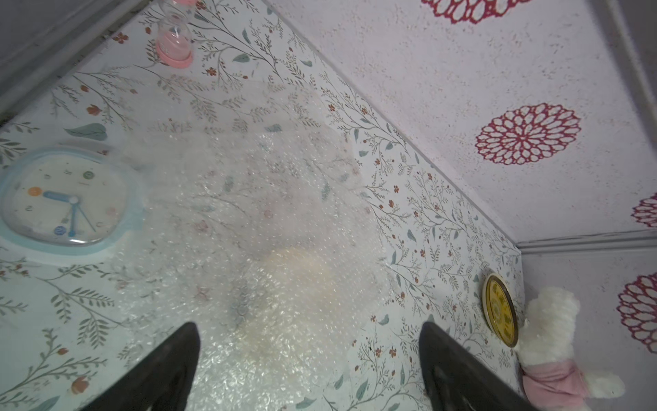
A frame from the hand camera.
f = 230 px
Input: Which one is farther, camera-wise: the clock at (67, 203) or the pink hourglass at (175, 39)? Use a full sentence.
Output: Seen from the camera, of the clock at (67, 203) and the pink hourglass at (175, 39) the further one is the pink hourglass.
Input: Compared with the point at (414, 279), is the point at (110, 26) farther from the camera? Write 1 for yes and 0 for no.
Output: 0
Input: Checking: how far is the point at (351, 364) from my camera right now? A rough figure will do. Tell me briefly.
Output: The depth at the point at (351, 364) is 14 inches.
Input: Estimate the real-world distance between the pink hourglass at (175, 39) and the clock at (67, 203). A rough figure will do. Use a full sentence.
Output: The vector from the pink hourglass at (175, 39) to the clock at (67, 203) has a length of 9 inches.
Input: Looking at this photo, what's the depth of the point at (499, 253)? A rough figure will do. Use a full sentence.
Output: Judging by eye, the point at (499, 253) is 26 inches from the camera.
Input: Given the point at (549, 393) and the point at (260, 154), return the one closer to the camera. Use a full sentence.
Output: In this photo, of the point at (549, 393) and the point at (260, 154), the one closer to the camera is the point at (260, 154).
